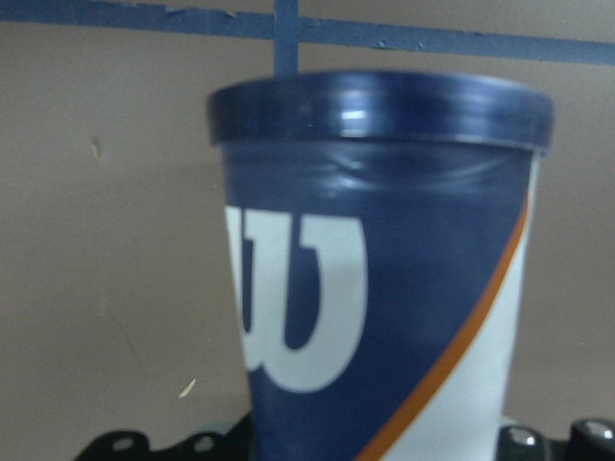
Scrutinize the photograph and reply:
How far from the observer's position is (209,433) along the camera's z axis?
11.1 cm

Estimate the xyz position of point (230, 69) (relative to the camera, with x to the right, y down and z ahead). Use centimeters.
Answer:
(-3.1, -6.3, 17.4)

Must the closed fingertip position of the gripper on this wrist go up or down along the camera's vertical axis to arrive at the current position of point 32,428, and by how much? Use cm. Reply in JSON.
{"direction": "down", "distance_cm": 2.0}

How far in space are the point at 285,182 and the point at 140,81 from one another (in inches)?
2.72

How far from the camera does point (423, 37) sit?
0.607 ft

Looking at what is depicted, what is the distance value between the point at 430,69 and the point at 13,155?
0.166m

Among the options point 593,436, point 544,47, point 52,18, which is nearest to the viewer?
point 593,436

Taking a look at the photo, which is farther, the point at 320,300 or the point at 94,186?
the point at 320,300

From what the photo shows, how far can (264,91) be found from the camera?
174 mm

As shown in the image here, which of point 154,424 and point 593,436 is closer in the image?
point 593,436

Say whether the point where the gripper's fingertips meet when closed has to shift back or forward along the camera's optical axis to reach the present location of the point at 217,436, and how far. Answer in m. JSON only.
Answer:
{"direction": "back", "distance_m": 0.050}

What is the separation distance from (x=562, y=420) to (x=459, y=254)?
9.8 centimetres

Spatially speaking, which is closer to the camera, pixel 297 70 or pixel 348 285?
pixel 297 70

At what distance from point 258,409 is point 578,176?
179mm

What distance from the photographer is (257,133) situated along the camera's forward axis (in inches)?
6.72

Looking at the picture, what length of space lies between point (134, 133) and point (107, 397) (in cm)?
10.5

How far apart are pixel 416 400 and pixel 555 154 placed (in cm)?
13.4

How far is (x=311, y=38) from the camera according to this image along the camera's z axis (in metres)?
0.178

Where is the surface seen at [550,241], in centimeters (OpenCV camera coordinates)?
(11.1, 0.4, 20.4)

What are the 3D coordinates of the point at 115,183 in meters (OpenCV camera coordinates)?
(-0.074, -0.018, 0.171)

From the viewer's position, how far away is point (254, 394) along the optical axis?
0.136 meters

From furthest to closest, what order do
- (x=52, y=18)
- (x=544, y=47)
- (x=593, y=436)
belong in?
1. (x=544, y=47)
2. (x=52, y=18)
3. (x=593, y=436)

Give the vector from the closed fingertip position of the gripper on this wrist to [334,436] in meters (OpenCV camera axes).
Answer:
(-0.002, 0.025, 0.019)

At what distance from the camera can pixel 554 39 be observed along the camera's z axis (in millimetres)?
195

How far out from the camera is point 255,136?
0.561 ft

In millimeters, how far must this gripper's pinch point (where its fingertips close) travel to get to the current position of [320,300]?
47

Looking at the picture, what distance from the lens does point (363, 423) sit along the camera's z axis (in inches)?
6.96
